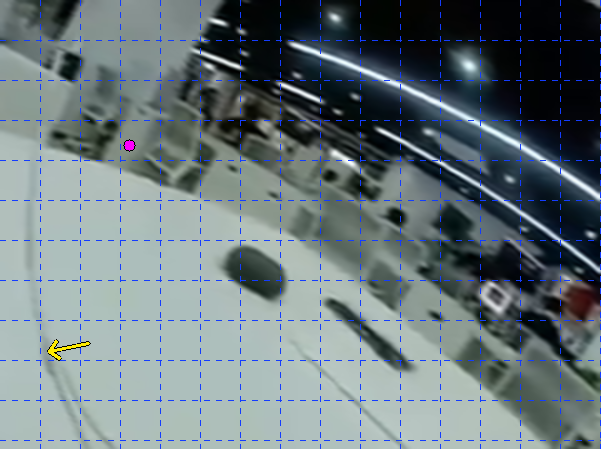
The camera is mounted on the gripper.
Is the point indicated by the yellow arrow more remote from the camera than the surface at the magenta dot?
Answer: No
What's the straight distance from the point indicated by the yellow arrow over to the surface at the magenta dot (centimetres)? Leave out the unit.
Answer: 358.1
